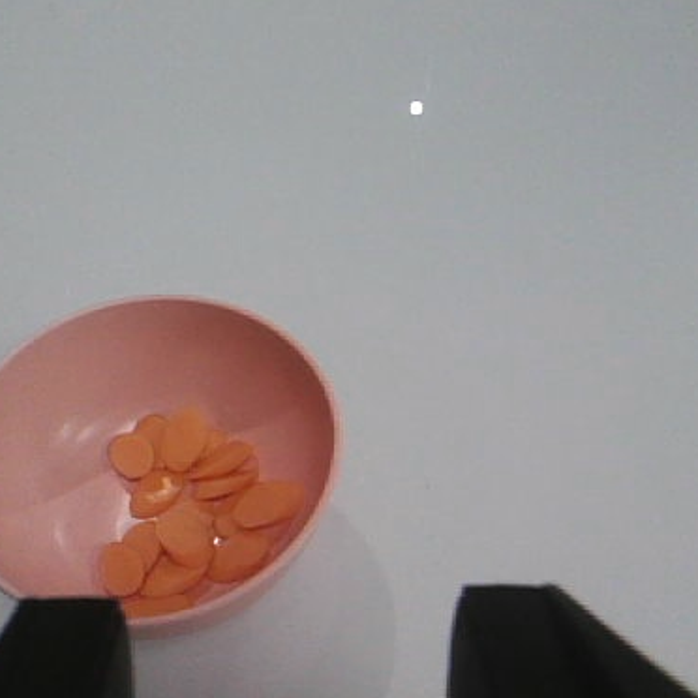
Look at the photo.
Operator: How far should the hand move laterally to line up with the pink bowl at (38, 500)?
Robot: 9.2 cm to the left.
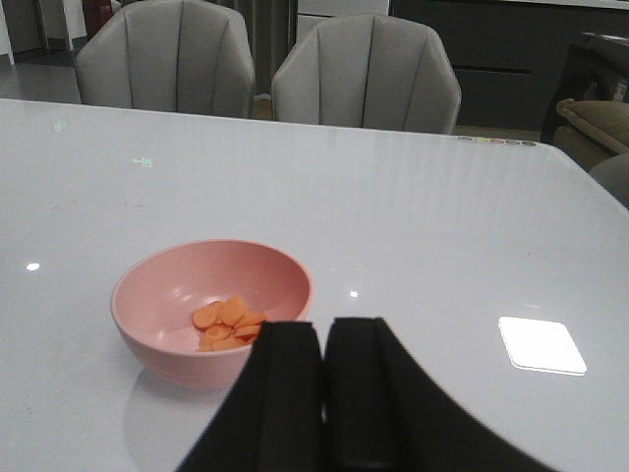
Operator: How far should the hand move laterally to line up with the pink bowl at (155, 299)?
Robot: 12.1 cm to the left.
